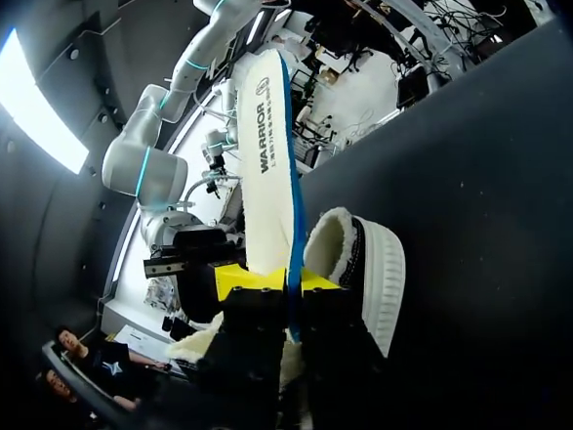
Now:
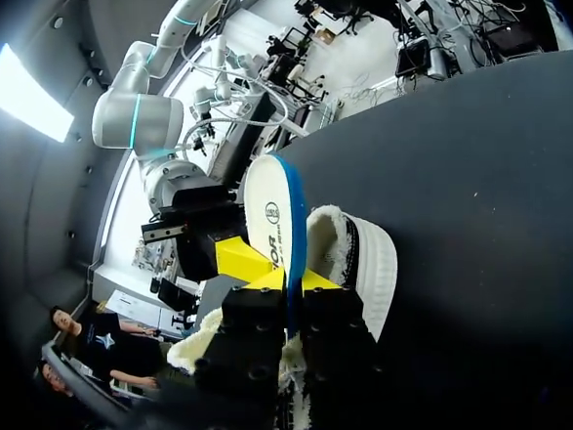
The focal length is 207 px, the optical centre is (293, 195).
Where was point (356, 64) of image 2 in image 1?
[361, 102]
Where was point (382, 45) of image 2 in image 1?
[383, 79]
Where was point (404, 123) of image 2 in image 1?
[395, 143]
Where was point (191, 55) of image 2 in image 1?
[203, 99]
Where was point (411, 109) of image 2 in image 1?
[400, 129]
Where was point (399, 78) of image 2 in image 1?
[401, 110]
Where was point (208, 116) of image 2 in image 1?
[221, 160]
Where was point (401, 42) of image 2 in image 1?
[399, 73]
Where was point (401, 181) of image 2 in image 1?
[395, 193]
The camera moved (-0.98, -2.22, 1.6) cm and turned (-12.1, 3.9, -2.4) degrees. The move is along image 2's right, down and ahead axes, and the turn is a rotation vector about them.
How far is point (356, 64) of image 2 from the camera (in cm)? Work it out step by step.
Match in image 1: (361, 102)
Lens distortion: too large to triangulate
Depth ~ 200.4 cm
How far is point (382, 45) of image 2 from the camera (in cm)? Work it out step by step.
Match in image 1: (383, 79)
Lens distortion: too large to triangulate
Depth ~ 169.4 cm
